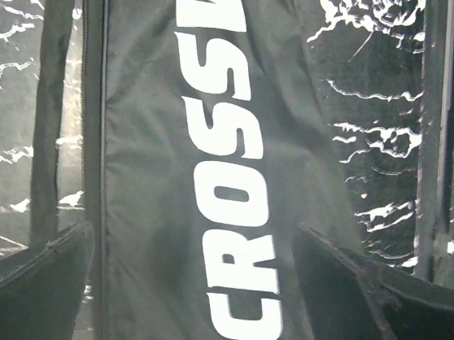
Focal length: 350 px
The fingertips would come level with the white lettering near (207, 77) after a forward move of 144 mm.
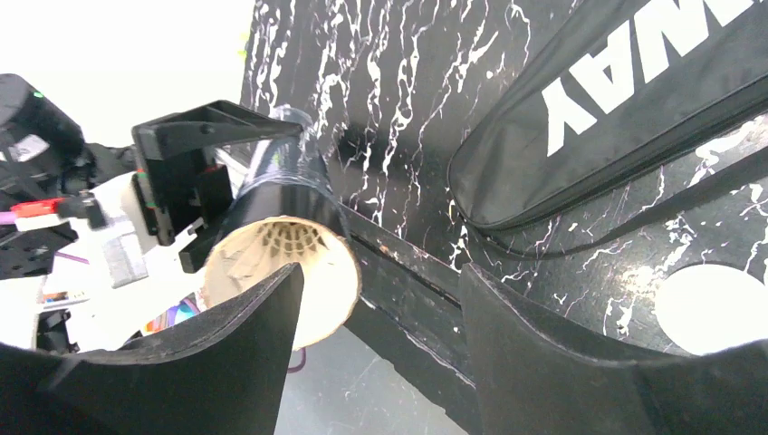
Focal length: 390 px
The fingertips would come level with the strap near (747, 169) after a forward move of 92 mm.
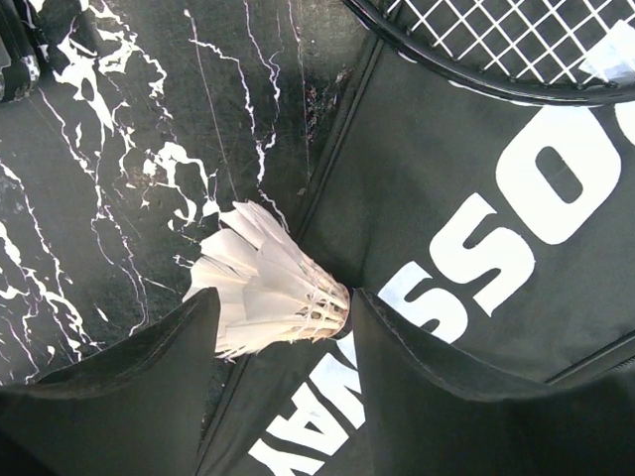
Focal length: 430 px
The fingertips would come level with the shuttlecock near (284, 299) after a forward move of 11 mm.
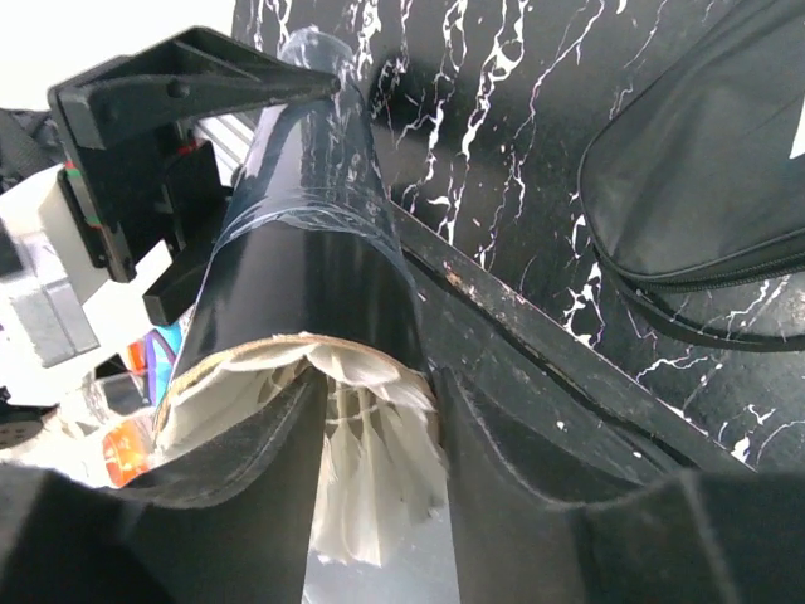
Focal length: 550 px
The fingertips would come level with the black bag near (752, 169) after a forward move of 124 mm.
